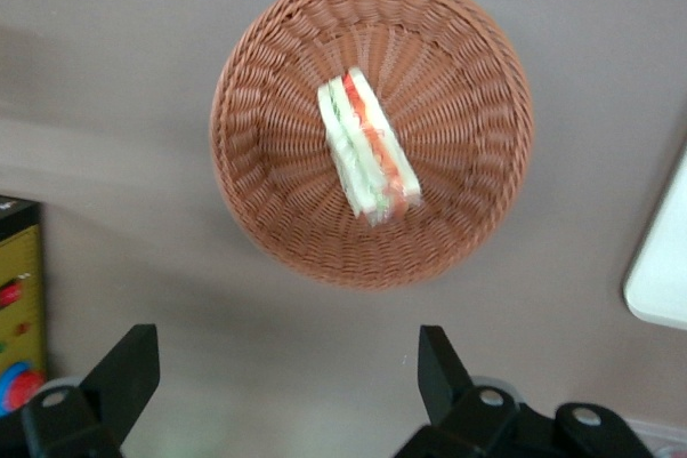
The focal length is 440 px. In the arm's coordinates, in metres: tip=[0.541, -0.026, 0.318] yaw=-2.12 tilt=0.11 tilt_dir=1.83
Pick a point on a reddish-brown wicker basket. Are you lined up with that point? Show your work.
Reddish-brown wicker basket: at (265, 58)
Spot straight below the gripper: (334, 168)
Error right in the picture ≈ -0.063 m
Error up in the picture ≈ 0.108 m
Picture right, in the arm's axes = (cos(yaw), sin(yaw)) = (cos(-2.12), sin(-2.12)) = (-0.522, -0.853)
Picture up, in the arm's axes = (-sin(yaw), cos(yaw)) = (0.853, -0.522)
Move = error right * picture right + error up * picture up = -0.063 * (-0.522, -0.853) + 0.108 * (0.853, -0.522) = (0.125, -0.003) m
Goal = tip + move = (0.541, -0.026) + (0.125, -0.003) = (0.666, -0.029) m
Length of the move = sqrt(0.125^2 + (-0.003)^2) = 0.125 m
Lined up (within 0.02 m)? 0.125 >= 0.02, so no
